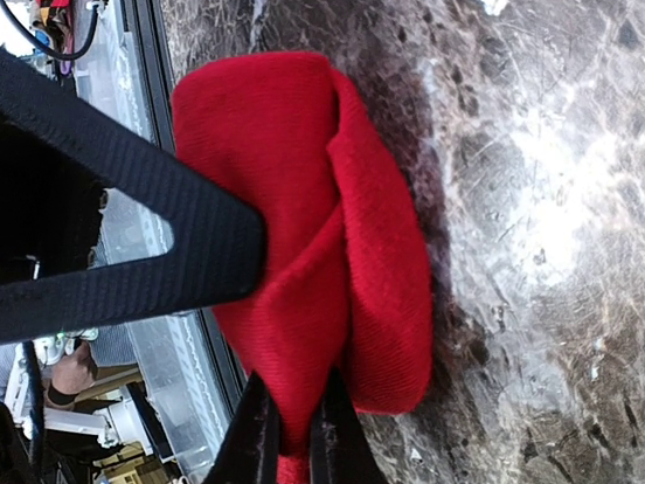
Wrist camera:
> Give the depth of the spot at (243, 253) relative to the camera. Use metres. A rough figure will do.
approximately 0.07 metres
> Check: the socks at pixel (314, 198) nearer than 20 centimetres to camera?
yes
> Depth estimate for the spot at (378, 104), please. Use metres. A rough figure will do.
approximately 0.07 metres
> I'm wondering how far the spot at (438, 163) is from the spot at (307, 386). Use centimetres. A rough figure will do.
approximately 4 centimetres
